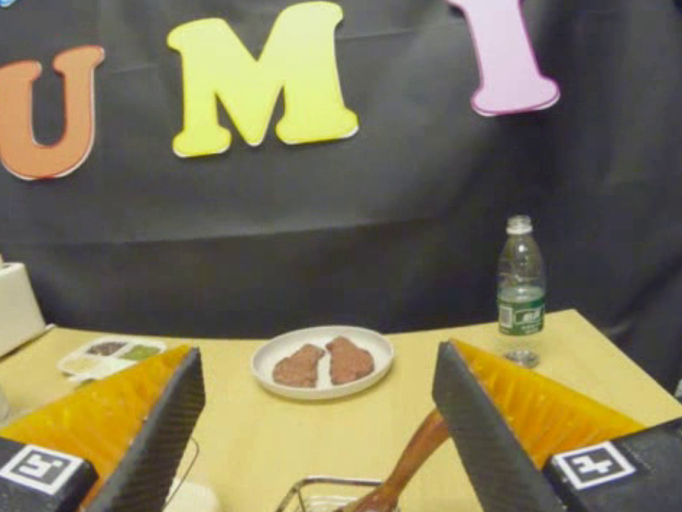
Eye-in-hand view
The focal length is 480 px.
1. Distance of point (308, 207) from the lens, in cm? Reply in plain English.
Approximately 84.5 centimeters.
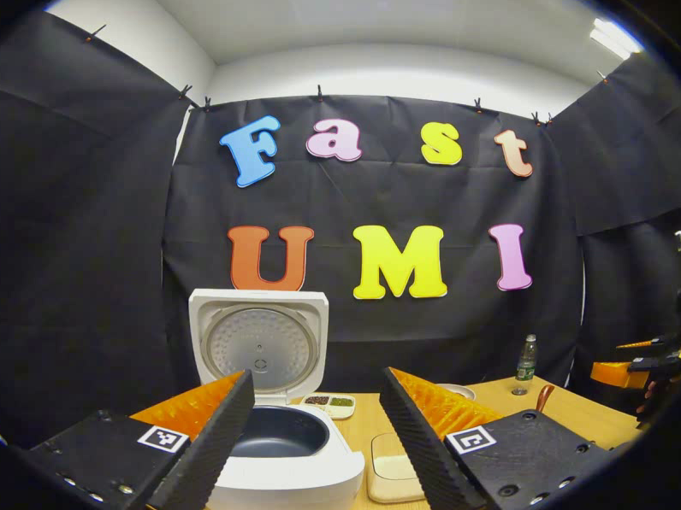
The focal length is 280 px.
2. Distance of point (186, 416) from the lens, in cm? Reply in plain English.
Approximately 8.0 centimeters.
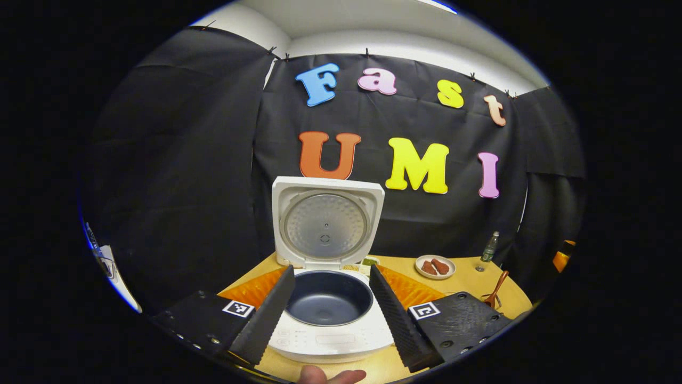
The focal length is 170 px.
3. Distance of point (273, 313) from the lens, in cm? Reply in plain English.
Approximately 7.7 centimeters.
